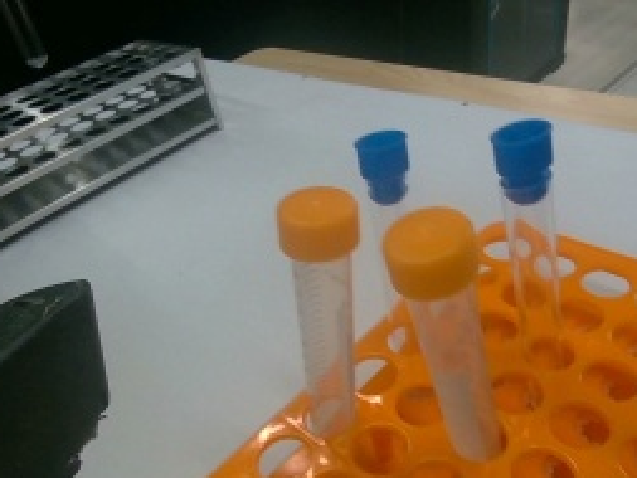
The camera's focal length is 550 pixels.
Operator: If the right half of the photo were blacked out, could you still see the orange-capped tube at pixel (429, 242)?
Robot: No.
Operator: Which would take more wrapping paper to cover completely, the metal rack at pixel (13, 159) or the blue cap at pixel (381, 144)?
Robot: The metal rack.
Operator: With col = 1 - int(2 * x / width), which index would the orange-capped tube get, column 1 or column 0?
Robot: Column 0.
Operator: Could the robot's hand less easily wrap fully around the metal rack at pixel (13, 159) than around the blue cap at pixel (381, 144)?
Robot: Yes.
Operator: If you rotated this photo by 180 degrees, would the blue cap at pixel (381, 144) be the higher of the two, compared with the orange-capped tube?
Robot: No.
